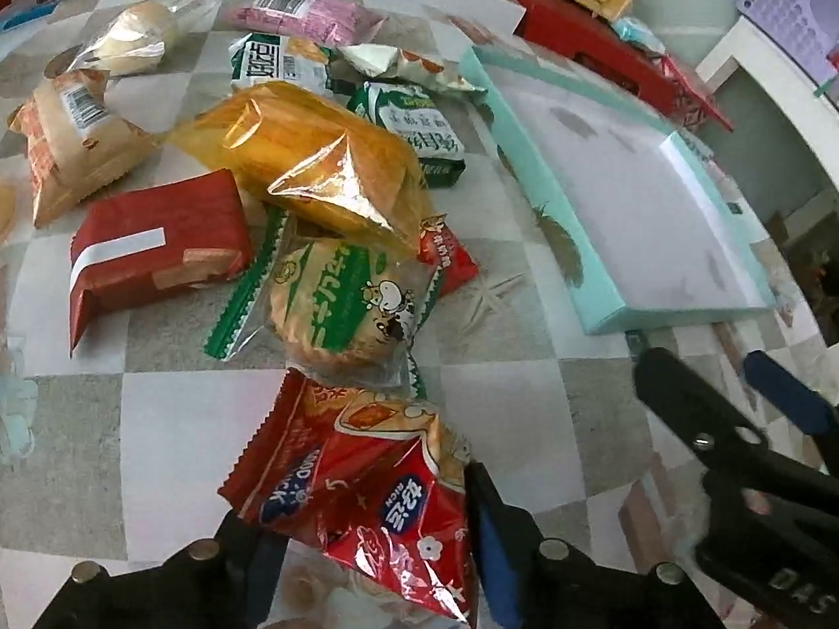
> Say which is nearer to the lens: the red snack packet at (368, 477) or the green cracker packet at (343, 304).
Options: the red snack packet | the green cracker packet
the red snack packet
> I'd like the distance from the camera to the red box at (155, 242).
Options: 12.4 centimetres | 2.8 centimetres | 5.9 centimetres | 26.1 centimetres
12.4 centimetres
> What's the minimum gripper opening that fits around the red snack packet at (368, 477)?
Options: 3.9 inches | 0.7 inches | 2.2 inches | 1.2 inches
2.2 inches
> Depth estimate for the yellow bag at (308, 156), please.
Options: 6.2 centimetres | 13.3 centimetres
13.3 centimetres
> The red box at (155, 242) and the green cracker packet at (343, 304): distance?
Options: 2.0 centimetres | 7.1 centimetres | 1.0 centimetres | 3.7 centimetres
7.1 centimetres
